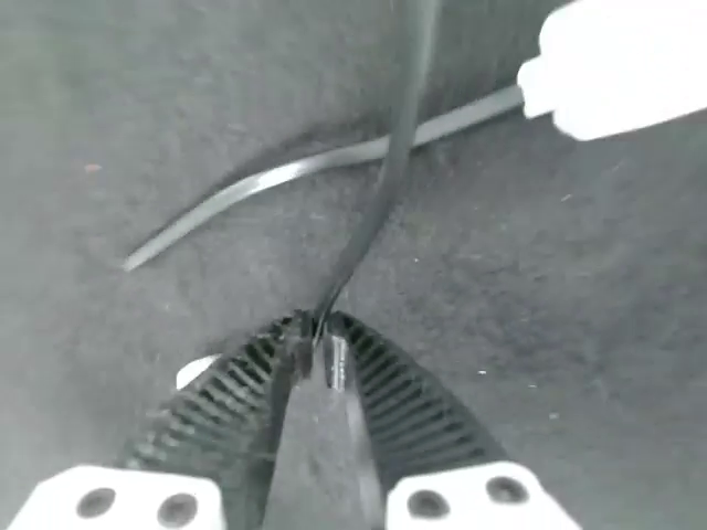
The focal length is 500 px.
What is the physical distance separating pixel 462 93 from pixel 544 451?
0.14 m

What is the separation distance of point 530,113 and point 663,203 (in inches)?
1.96

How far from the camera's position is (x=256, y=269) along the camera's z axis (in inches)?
6.59

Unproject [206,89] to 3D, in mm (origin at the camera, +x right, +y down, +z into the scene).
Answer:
(-40, -47, 141)

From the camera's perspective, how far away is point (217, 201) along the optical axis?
0.16 meters

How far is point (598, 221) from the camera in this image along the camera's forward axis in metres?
0.15

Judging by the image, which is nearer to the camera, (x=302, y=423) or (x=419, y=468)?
(x=419, y=468)

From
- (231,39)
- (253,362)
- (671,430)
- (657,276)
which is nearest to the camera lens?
(253,362)

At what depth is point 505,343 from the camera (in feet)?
0.57

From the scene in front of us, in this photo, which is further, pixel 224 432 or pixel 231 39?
pixel 231 39

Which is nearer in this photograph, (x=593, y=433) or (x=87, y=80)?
(x=87, y=80)

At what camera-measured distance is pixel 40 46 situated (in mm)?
139

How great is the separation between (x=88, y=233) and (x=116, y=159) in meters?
0.03

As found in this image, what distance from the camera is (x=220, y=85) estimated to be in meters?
0.14

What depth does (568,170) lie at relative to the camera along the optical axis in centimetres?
14.5

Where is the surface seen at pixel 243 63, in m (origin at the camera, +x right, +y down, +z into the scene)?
(-0.028, -0.053, 0.137)

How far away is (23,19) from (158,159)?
0.05 metres

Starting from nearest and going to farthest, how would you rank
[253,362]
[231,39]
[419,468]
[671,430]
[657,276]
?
[419,468] → [253,362] → [231,39] → [657,276] → [671,430]

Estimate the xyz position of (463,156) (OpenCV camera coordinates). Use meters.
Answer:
(0.034, -0.029, 0.145)

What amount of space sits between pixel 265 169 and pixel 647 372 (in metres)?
0.15

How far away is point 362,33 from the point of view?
13.2cm

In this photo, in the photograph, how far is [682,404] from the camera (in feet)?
0.59

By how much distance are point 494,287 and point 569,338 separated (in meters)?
0.03
